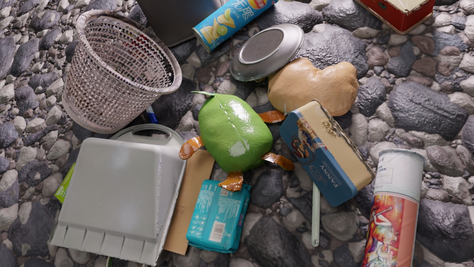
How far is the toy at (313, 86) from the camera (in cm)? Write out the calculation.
Edge pixels: (268, 83), (358, 90)
Actual span ≈ 18.0 cm
Span in pixels = sqrt((358 - 268)^2 + (90 - 83)^2) = 90 px
Focal length ≈ 340 px
Distance from the camera = focal length * actual span / span in pixels = 340 * 18.0 / 90 = 68.0 cm
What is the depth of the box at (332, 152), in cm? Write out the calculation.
Edge pixels: (295, 109), (356, 195)
Actual span ≈ 17.7 cm
Span in pixels = sqrt((356 - 295)^2 + (195 - 109)^2) = 105 px
Distance from the camera = focal length * actual span / span in pixels = 340 * 17.7 / 105 = 57.3 cm
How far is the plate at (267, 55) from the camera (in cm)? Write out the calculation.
Edge pixels: (231, 73), (302, 30)
Actual span ≈ 18.0 cm
Span in pixels = sqrt((302 - 231)^2 + (73 - 30)^2) = 83 px
Distance from the camera = focal length * actual span / span in pixels = 340 * 18.0 / 83 = 73.7 cm
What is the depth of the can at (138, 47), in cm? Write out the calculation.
Edge pixels: (118, 22), (159, 62)
Actual span ≈ 14.3 cm
Span in pixels = sqrt((159 - 118)^2 + (62 - 22)^2) = 57 px
Distance from the camera = focal length * actual span / span in pixels = 340 * 14.3 / 57 = 85.3 cm
